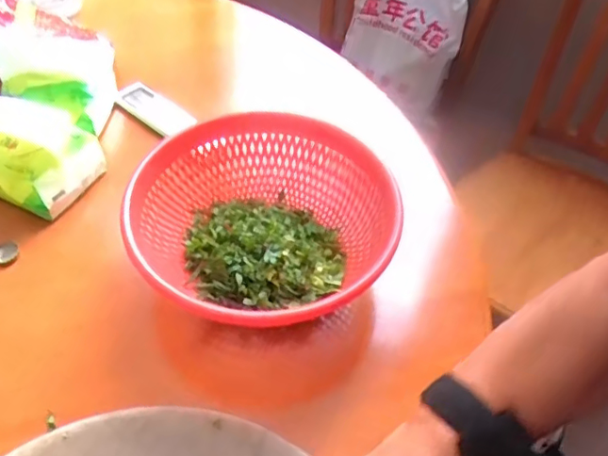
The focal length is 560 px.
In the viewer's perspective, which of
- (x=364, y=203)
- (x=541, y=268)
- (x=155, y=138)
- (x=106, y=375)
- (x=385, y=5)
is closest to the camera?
(x=106, y=375)

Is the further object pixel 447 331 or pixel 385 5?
pixel 385 5

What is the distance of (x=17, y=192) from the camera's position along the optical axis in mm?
608

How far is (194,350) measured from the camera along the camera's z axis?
56.7 cm

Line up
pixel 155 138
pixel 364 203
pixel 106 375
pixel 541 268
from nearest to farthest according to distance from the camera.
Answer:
pixel 106 375 < pixel 364 203 < pixel 155 138 < pixel 541 268

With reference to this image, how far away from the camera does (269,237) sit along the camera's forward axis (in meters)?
0.562

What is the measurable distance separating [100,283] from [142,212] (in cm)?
9.5

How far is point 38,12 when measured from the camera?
2.532ft

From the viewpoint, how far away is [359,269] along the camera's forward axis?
558mm

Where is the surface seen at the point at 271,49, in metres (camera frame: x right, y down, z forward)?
(-0.060, -0.323, 1.005)

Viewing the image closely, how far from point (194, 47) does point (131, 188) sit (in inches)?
27.58

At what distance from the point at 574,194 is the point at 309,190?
733mm

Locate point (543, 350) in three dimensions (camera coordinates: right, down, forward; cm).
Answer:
(12.5, 6.4, 29.2)

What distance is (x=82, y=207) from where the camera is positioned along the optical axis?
0.642 m

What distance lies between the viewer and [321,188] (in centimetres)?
63.7

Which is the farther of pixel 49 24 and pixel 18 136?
pixel 49 24

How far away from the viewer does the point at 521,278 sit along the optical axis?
1.075 meters

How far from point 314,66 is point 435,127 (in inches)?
24.90

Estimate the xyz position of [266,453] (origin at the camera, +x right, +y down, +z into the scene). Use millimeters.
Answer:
(-31, 186, 459)

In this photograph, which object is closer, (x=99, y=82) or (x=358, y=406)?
(x=358, y=406)

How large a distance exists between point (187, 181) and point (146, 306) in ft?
0.461

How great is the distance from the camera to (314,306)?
0.454m

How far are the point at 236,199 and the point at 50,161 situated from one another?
8.11 inches
